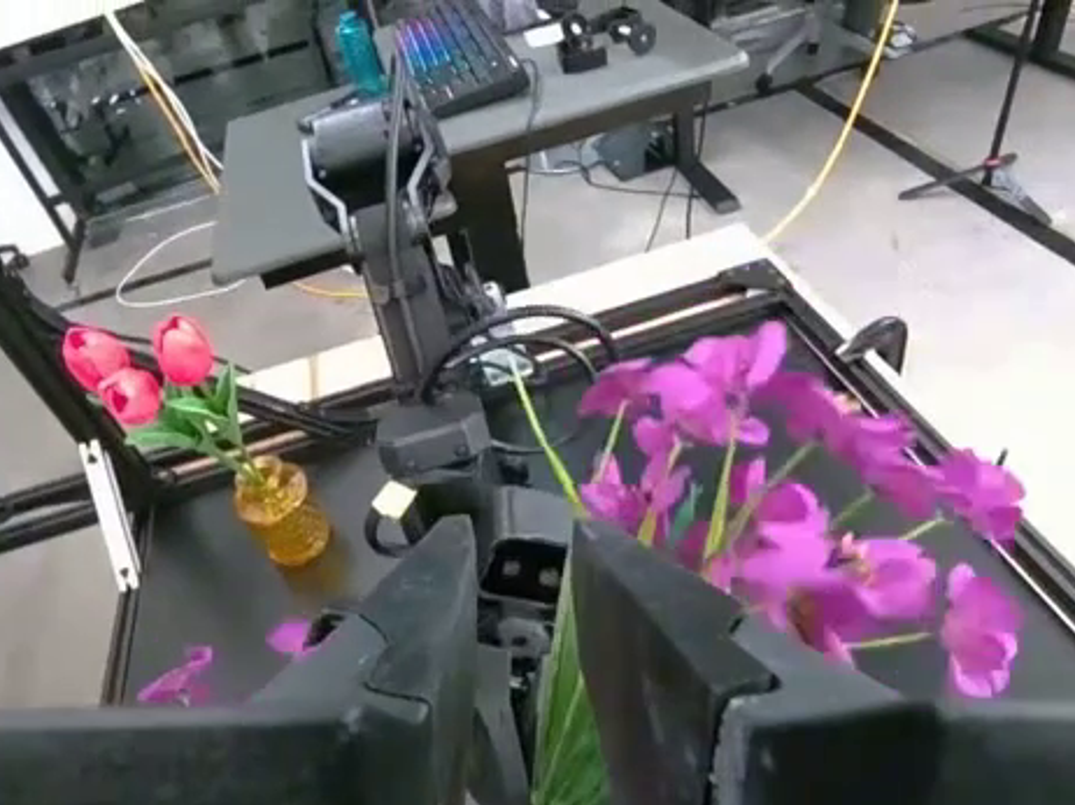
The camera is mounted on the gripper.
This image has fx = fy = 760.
Q: Teleop here, how wide is the small amber vase so I can set the jaws (cm)?
A: Looks like 6.1 cm.
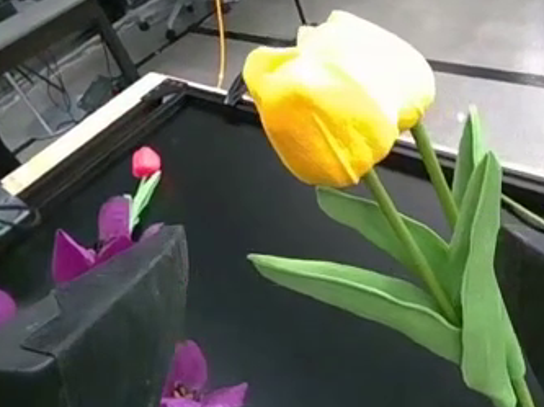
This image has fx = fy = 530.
Q: Teleop here, how wide is the long leaf at (360, 290) so I can set the jaws (cm)?
A: Looks like 1.5 cm.
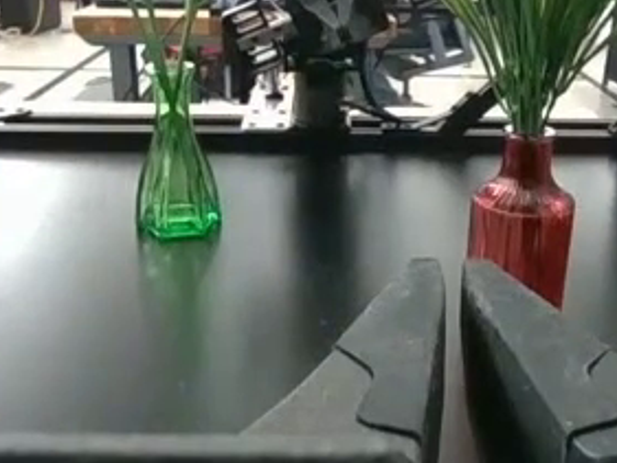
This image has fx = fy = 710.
Q: Teleop here, how wide is the green vase at (176, 200) so I can set the jaws (cm)?
A: Looks like 5.0 cm.
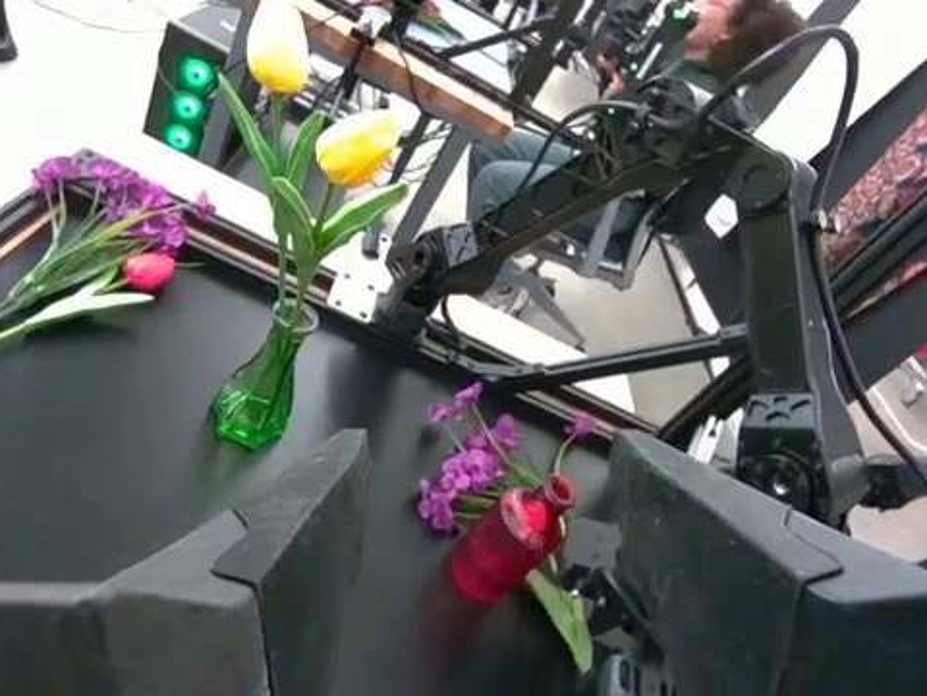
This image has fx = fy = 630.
Q: Teleop here, how wide is the red vase at (510, 540) so I can set the jaws (cm)?
A: Looks like 5.4 cm.
